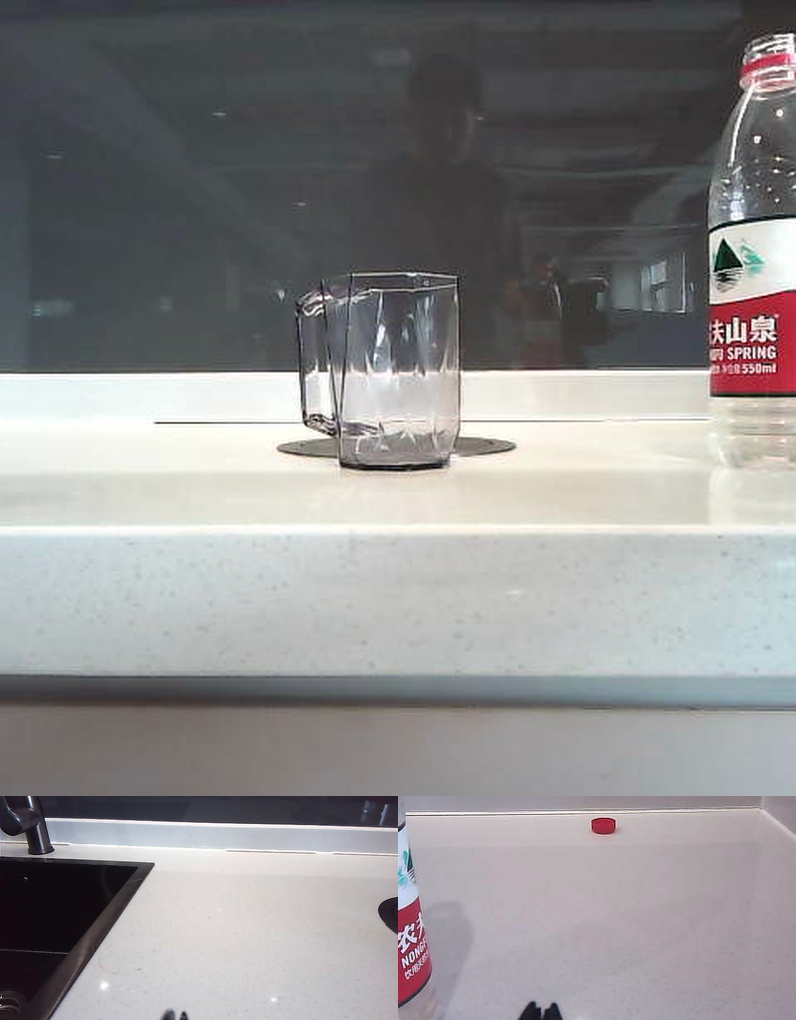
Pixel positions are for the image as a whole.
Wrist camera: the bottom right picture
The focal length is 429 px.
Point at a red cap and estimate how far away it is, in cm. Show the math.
Location: (604, 827)
Opposite edges: (591, 825), (616, 825)
Apparent size = 616 − 591 = 25 px
Real size ≈ 3.3 cm
Depth = focal length × real size / apparent size = 429 × 3.3 / 25 = 56.6 cm
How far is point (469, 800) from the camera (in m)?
0.639
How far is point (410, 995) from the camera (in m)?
0.225
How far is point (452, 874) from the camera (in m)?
0.460
